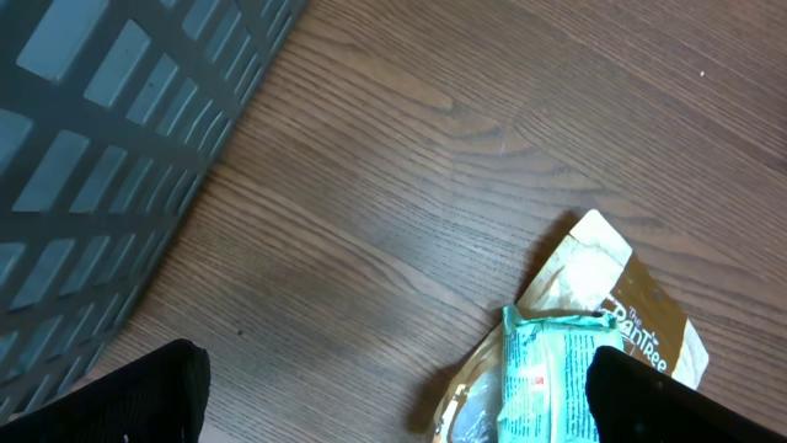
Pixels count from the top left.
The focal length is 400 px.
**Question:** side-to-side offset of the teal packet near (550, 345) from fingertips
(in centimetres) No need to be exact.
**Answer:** right: 10

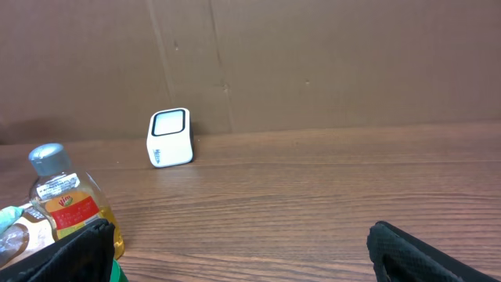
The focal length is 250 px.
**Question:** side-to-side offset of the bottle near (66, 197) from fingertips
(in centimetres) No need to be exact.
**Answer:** left: 20

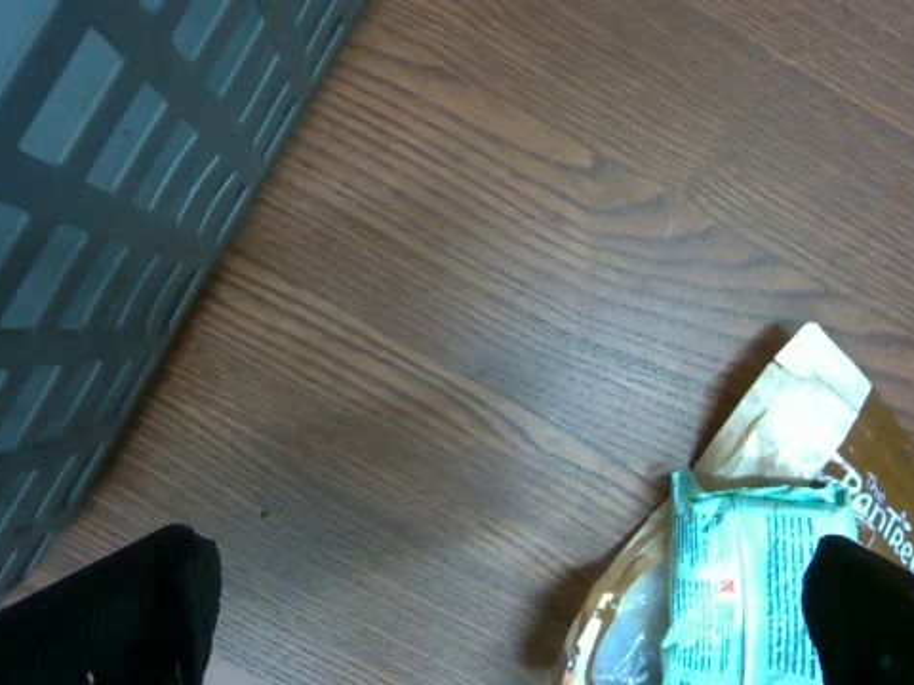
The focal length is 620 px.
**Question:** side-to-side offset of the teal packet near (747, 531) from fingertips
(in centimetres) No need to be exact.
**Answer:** right: 10

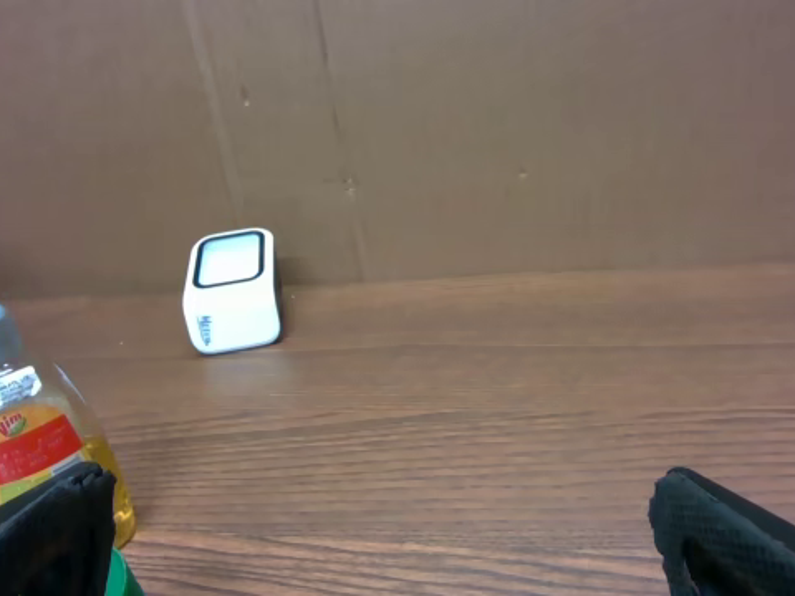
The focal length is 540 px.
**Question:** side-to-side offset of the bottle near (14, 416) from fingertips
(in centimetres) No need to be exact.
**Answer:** left: 20

